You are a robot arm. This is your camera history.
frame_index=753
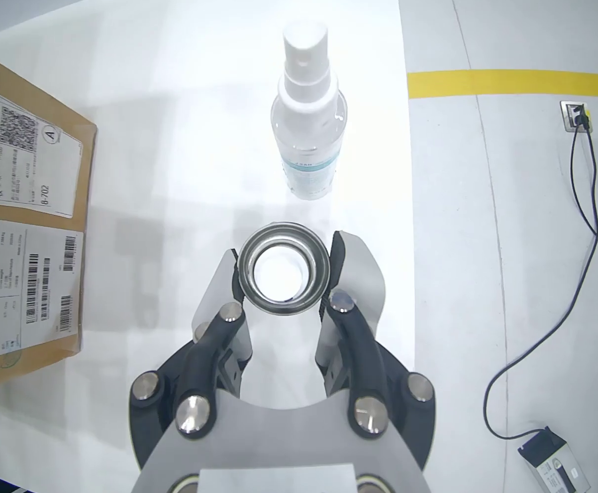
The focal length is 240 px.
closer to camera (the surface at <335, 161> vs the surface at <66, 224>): the surface at <335, 161>
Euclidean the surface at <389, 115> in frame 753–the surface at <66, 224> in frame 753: 312 mm
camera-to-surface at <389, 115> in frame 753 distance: 211 mm
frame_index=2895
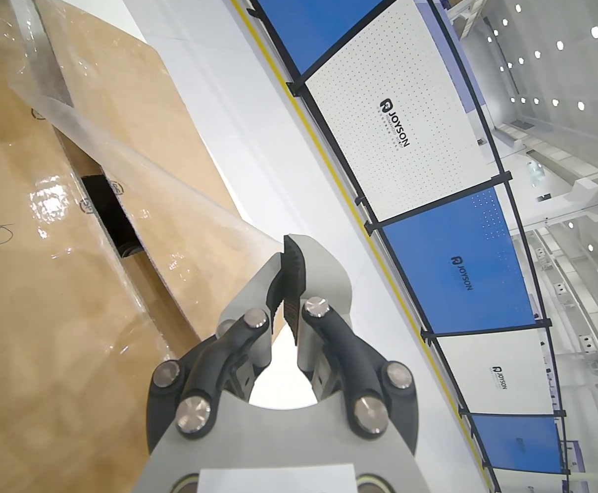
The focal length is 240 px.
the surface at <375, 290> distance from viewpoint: 2139 mm
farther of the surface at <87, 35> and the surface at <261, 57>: the surface at <261, 57>
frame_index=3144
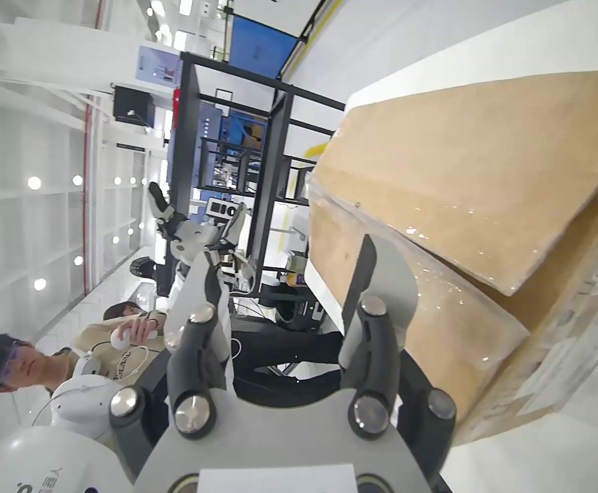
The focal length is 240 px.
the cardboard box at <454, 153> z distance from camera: 166 mm
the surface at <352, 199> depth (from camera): 259 mm
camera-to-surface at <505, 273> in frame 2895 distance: 2090 mm
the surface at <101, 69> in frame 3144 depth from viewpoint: 2893 mm
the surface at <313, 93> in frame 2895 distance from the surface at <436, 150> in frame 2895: 1151 mm
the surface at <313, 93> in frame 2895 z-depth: 2058 mm
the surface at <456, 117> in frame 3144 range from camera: 174 mm
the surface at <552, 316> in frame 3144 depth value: 117 mm
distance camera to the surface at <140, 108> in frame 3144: 3086 mm
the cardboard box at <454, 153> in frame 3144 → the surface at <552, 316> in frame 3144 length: 114 mm
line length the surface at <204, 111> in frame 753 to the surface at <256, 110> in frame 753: 51 mm
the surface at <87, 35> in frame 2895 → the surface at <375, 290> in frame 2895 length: 2223 mm
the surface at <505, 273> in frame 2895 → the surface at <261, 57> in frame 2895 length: 2795 mm
